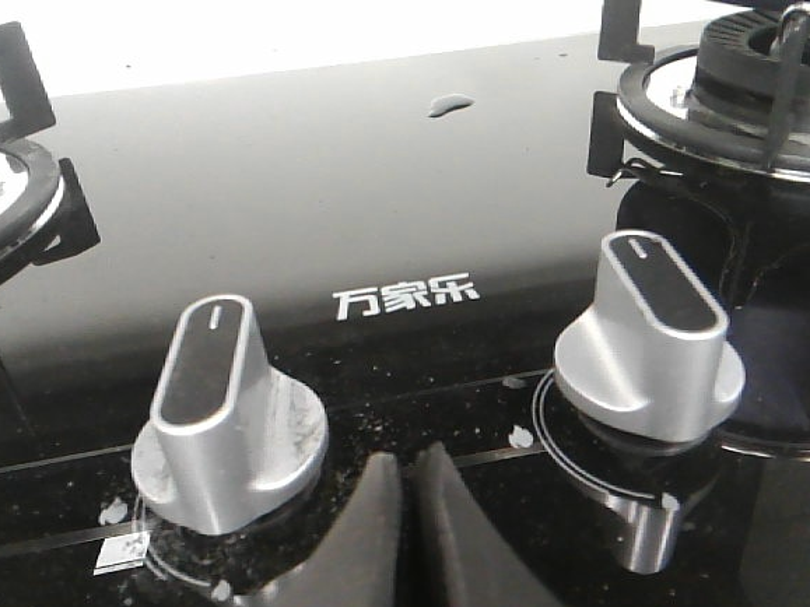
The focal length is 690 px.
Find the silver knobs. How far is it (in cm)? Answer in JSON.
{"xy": [225, 411], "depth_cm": 13.0}
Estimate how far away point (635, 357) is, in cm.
15.0
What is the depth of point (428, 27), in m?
0.553
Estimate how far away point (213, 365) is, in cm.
14.1
